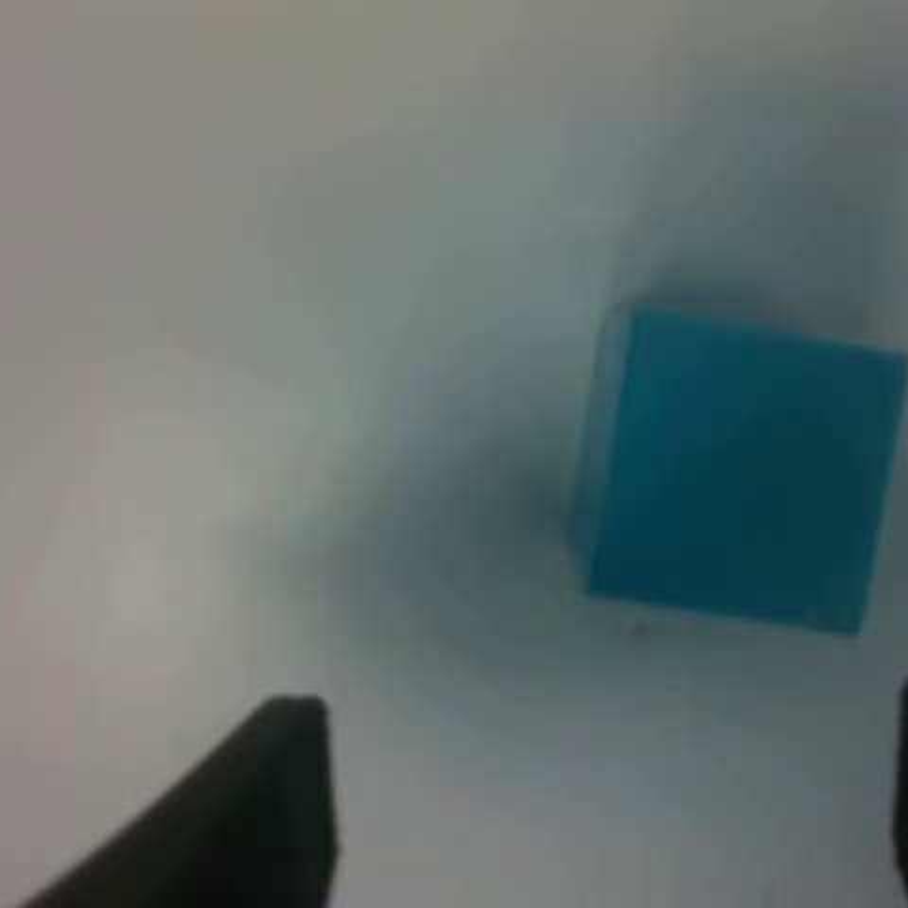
Input: Do we move right or left to line up with the light blue cube @ [740, 475]? Reply in plain English.
Output: My answer: right.
Input: How far is it, along the gripper's heading, from the fingertips to the light blue cube @ [740, 475]? Use m. Reply in plain English.
Output: The light blue cube @ [740, 475] is 0.046 m ahead.
